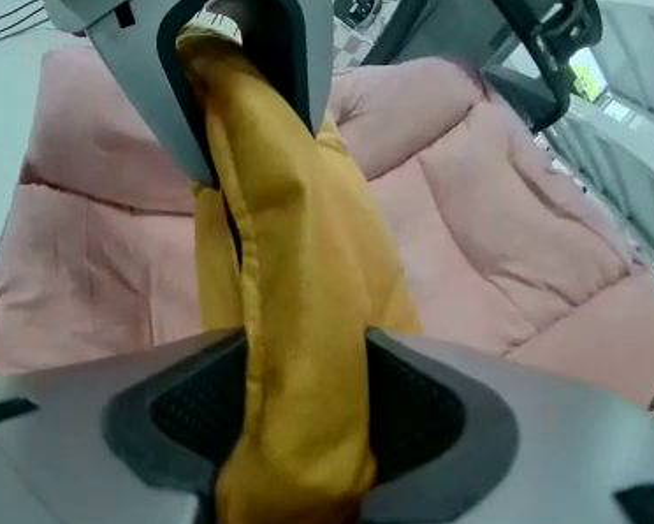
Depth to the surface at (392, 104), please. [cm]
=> 37.5 cm
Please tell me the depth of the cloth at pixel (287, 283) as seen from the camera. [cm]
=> 9.7 cm
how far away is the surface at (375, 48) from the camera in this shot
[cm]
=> 39.8 cm
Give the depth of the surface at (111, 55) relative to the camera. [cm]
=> 6.0 cm
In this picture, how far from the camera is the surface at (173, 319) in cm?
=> 29.4 cm
